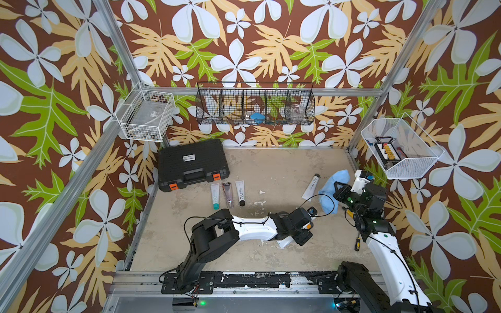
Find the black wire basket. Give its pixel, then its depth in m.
(221, 104), 0.992 m
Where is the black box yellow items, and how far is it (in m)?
(384, 145), 0.863 m
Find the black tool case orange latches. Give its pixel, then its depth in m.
(181, 166), 1.059 m
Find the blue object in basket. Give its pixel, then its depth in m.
(258, 117), 0.964 m
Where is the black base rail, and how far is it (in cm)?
(327, 282), 75.7 cm
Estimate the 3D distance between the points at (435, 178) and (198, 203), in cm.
98.8
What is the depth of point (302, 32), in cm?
76.6
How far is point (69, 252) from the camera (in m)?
0.573
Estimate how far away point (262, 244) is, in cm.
85.3
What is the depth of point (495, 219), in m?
0.511
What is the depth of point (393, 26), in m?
0.758
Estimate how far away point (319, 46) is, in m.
0.809
